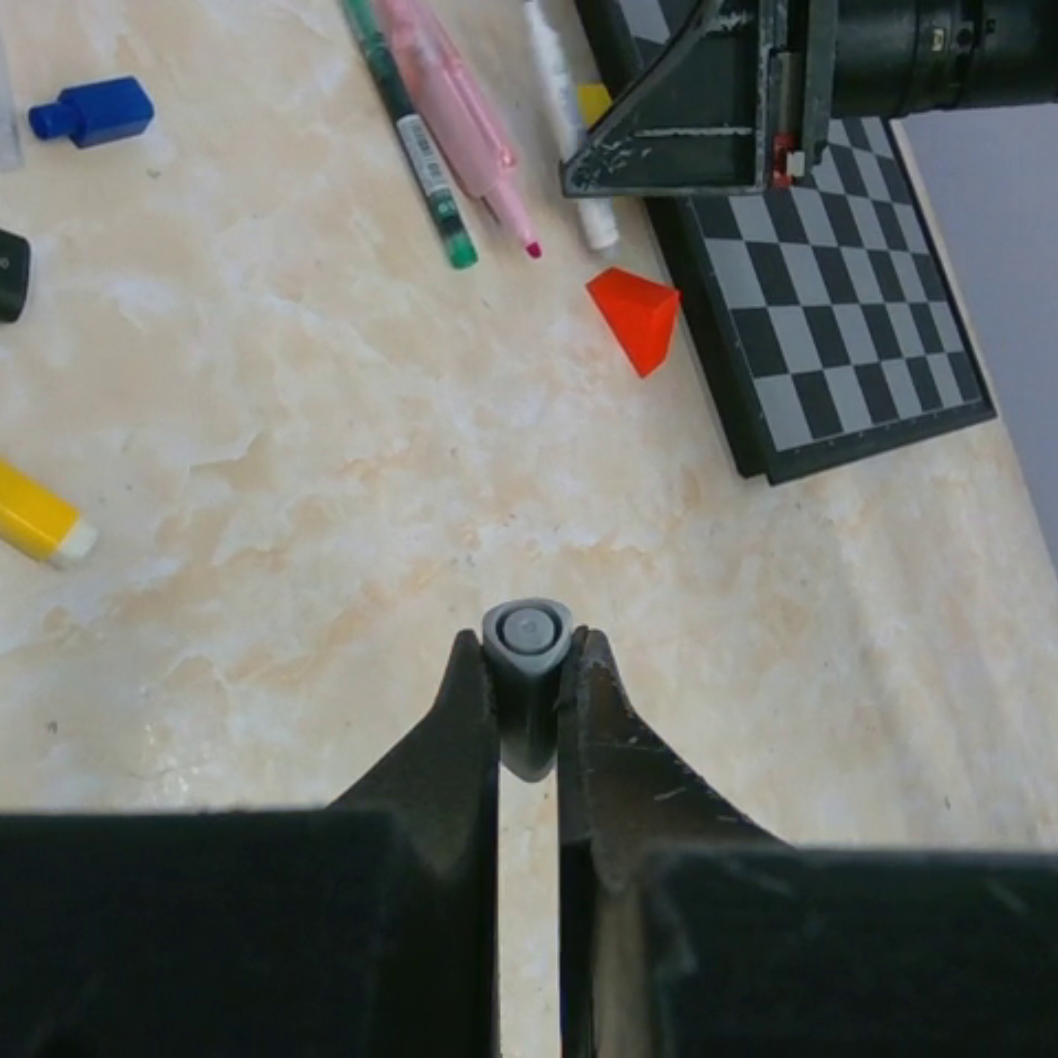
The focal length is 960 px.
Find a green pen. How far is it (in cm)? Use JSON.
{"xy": [417, 144], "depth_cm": 35.5}
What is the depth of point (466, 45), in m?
0.404
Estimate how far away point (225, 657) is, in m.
0.261
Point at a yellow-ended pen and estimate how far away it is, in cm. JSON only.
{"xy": [1, 497], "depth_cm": 22.1}
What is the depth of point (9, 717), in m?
0.221
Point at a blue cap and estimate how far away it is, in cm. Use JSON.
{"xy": [100, 111], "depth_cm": 26.6}
